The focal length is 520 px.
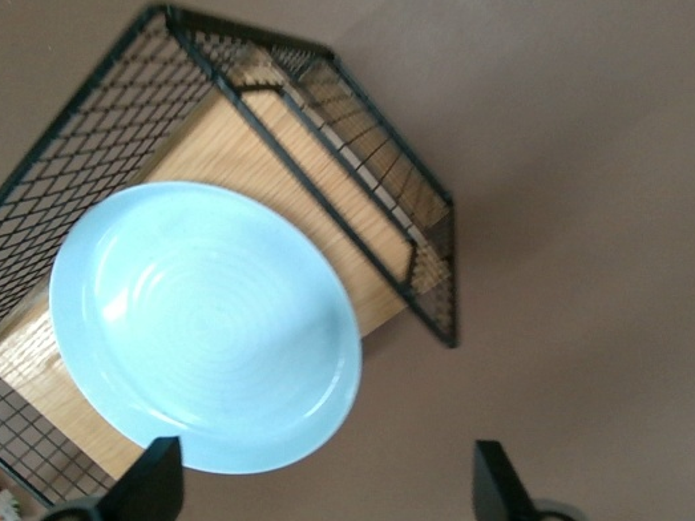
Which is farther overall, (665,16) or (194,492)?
(194,492)

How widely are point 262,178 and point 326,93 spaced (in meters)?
0.079

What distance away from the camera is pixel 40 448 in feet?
1.991

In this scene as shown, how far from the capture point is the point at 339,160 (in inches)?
8.87

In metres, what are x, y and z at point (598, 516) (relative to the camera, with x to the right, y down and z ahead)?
(0.253, 0.257, 0.499)

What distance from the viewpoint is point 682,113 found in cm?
36.9

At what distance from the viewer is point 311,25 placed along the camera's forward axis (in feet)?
1.309

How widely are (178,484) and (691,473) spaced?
0.508m

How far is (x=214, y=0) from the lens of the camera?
0.405 m

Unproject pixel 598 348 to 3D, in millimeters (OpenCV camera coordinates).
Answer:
(221, 78, 441)

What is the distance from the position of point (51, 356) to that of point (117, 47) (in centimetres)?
22.7

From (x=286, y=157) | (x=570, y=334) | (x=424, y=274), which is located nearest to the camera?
(x=286, y=157)

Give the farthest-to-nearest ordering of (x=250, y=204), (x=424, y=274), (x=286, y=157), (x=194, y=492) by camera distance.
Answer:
(x=194, y=492) → (x=250, y=204) → (x=424, y=274) → (x=286, y=157)

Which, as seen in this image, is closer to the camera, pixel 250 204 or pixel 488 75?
pixel 250 204

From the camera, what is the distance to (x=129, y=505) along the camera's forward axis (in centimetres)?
11.7

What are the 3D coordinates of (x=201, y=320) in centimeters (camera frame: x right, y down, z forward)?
(-8.1, 3.4, 29.0)

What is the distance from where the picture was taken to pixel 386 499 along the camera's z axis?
541 mm

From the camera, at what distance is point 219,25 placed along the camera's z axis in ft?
0.700

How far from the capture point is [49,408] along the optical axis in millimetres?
357

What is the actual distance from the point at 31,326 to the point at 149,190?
147mm

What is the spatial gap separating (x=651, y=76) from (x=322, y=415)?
33.2cm

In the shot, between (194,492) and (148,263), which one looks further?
(194,492)

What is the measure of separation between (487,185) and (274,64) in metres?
0.223
